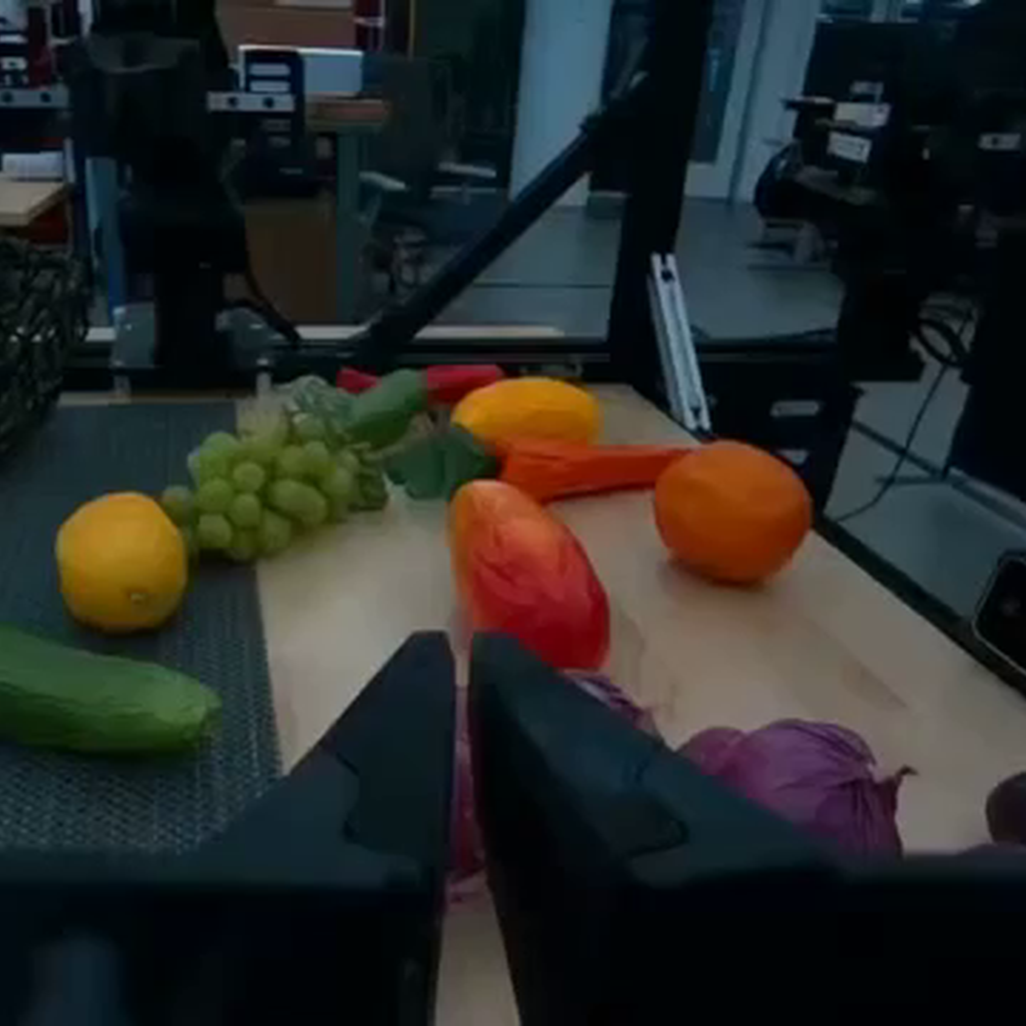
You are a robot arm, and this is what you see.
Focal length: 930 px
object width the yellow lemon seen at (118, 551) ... 5.4 centimetres
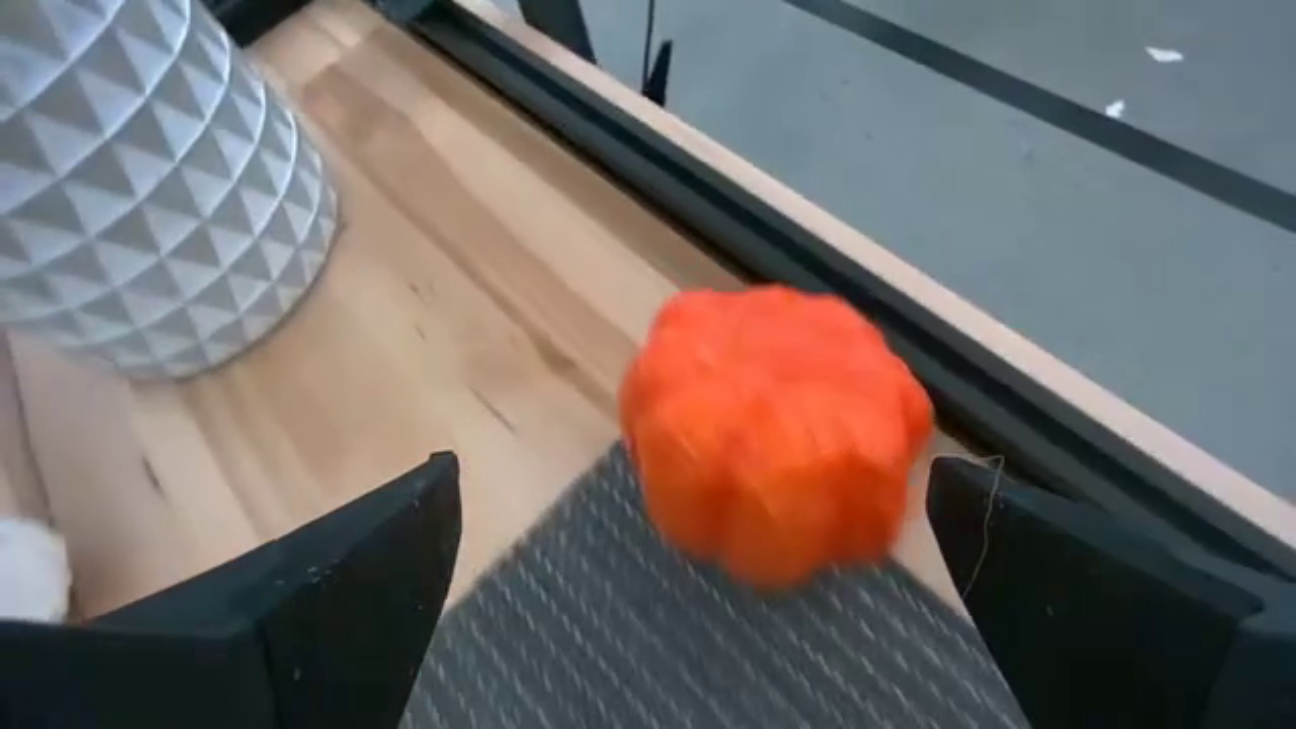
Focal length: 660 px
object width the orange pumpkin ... 6.8 centimetres
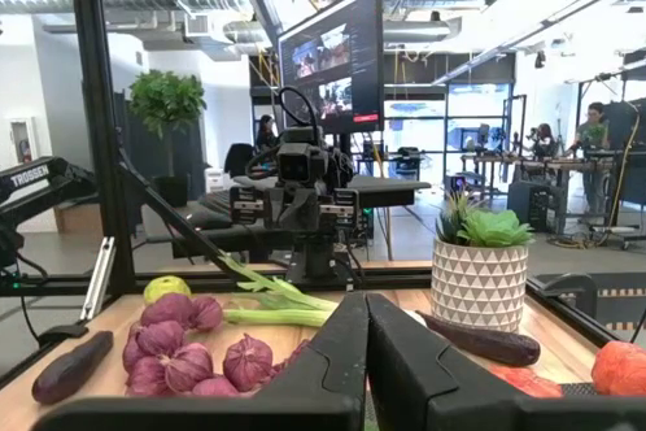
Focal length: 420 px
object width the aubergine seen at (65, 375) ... 4.1 centimetres
